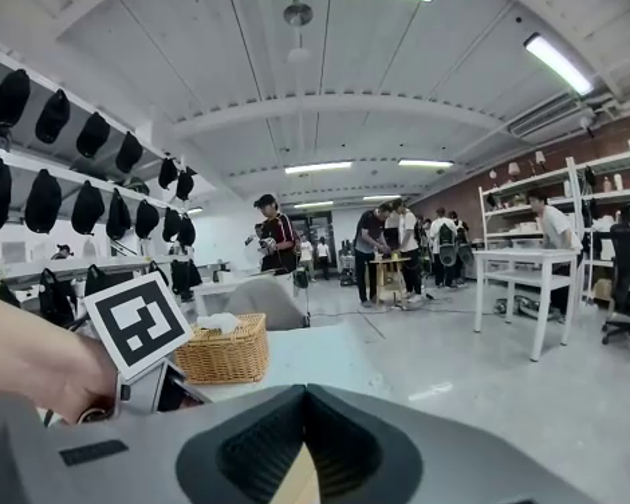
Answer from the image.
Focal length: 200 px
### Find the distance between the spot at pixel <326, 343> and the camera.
approx. 45 centimeters

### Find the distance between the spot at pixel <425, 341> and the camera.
approx. 164 centimeters

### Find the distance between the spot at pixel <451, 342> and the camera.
approx. 153 centimeters

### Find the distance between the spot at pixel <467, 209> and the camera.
approx. 408 centimeters

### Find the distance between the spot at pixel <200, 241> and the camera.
approx. 457 centimeters

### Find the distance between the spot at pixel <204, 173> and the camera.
approx. 330 centimeters

